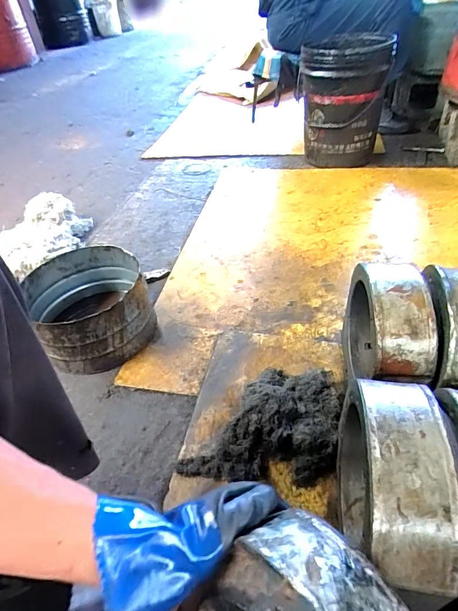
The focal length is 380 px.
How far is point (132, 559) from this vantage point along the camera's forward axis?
1.010ft

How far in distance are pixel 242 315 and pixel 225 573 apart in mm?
599

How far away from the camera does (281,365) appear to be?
29.86 inches

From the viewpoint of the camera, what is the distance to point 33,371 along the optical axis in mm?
394

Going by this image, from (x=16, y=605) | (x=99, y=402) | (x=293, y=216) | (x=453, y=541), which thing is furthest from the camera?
(x=293, y=216)

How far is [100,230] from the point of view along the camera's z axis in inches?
50.12

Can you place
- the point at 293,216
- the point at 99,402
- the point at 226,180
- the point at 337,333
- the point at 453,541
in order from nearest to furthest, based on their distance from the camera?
the point at 453,541
the point at 99,402
the point at 337,333
the point at 293,216
the point at 226,180

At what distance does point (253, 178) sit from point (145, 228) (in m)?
0.47

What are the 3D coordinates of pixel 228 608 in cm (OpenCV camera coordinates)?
(0.0, 24.7, 30.8)

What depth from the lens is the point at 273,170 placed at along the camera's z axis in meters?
1.46

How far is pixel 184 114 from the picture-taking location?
2.17m

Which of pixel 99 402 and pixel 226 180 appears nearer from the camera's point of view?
pixel 99 402

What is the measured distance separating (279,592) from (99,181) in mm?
1564

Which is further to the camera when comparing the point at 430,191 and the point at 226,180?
the point at 226,180

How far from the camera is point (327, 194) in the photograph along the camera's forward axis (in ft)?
4.18

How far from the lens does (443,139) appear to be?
5.082 feet

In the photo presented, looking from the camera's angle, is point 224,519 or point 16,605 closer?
point 224,519

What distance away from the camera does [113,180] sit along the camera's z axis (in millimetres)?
1557

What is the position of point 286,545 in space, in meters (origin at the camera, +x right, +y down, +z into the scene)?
(0.050, 0.207, 0.327)

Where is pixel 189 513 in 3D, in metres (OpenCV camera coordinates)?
(-0.037, 0.198, 0.361)

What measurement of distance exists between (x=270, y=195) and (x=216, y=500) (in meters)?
1.12

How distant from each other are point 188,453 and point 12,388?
0.34m

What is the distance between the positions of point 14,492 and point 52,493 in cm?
3.0
